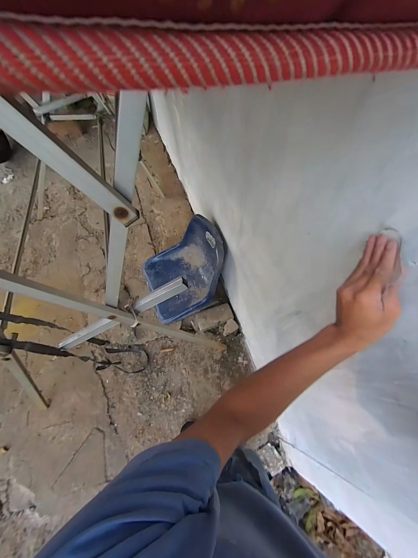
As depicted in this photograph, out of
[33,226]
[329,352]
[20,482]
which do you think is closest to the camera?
[329,352]

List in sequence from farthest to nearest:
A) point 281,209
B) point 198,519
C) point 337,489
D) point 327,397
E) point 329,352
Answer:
point 337,489, point 327,397, point 281,209, point 329,352, point 198,519

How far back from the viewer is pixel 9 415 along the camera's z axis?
120.6 cm

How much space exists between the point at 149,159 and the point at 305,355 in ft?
7.48

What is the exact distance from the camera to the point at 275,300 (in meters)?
0.76

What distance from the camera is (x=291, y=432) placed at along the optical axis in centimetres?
101.9

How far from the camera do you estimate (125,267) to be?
1562 millimetres

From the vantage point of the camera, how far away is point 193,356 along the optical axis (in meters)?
1.31

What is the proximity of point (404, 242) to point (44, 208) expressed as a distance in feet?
7.74

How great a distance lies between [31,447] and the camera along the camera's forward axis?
1.13 meters

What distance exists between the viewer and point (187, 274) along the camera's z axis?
1.42m

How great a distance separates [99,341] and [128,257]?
0.71 metres

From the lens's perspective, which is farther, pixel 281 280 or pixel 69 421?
pixel 69 421

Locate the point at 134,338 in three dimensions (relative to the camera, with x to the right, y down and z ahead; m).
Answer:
(-0.450, 0.359, 1.328)

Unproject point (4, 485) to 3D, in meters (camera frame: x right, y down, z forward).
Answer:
(-1.028, 1.039, 1.115)

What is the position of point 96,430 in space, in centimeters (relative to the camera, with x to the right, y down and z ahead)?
(-60.6, 81.3, 118.8)

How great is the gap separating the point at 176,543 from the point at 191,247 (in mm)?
1376

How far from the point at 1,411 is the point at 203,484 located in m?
1.58

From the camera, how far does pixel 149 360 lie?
1.31 m

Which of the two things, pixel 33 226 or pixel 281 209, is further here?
pixel 33 226

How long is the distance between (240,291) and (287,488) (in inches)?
49.80

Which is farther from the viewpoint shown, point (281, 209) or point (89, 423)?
point (89, 423)

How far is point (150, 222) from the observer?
1734 millimetres
